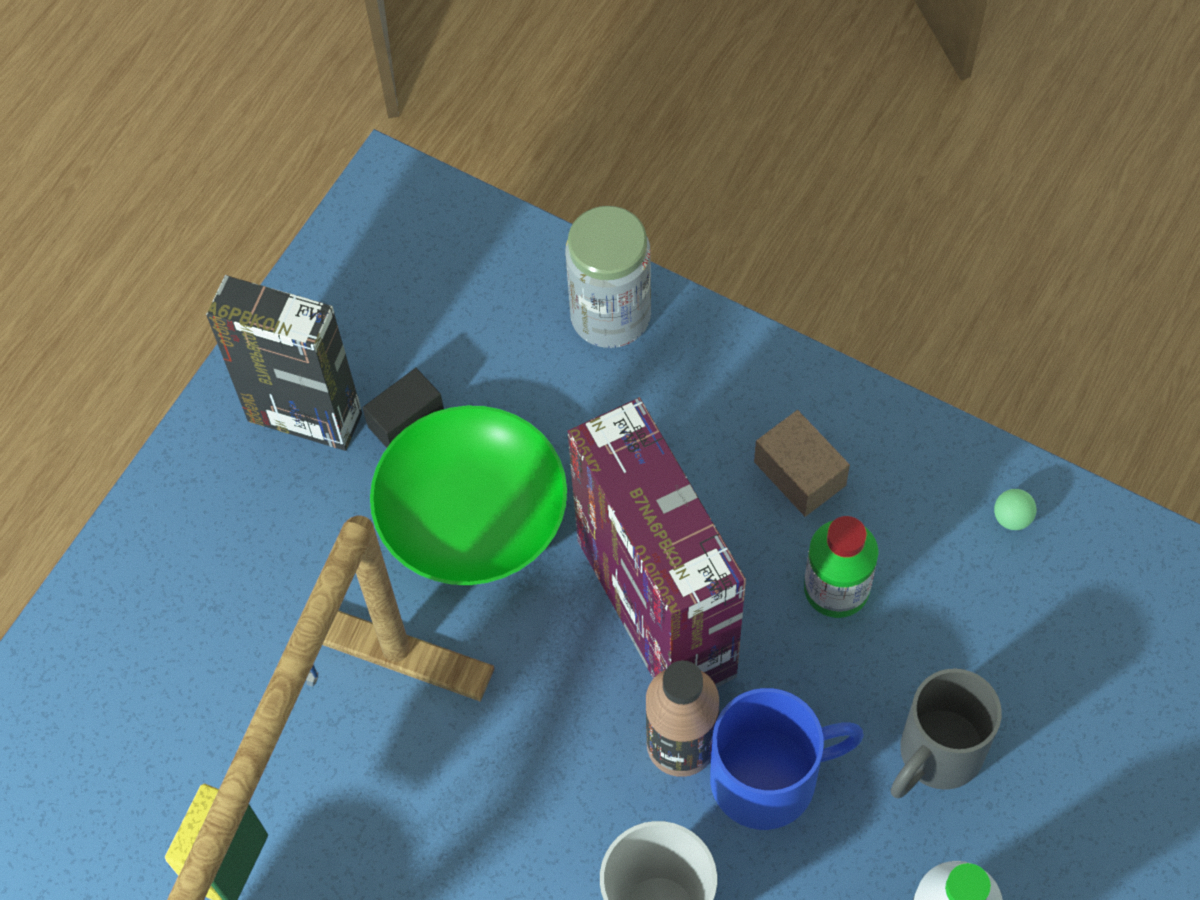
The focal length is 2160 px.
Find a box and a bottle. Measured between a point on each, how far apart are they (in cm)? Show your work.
Box: at (286, 361), depth ≈ 173.1 cm
Bottle: at (681, 719), depth ≈ 162.0 cm
Gap across the image ≈ 41.4 cm
Depth gap = 173.1 - 162.0 = 11.1 cm
Distance = √(gap across the image² + depth gap²) = √(41.4² + 11.1²) = 42.9 cm
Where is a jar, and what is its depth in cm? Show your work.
Pixel: (609, 276)
Edge pixels: (568, 278), (650, 274)
Size in the image = √((650 - 568)² + (278 - 274)²) = 82 px
Real size ≈ 6.9 cm
Distance = focal length · real size / size in the image = 2160 · 6.9 / 82 = 181.8 cm
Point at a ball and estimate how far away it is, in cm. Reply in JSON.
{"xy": [1015, 509], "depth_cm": 178.3}
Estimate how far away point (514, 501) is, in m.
1.829
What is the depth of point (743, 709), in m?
1.678
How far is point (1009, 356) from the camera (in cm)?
255.8
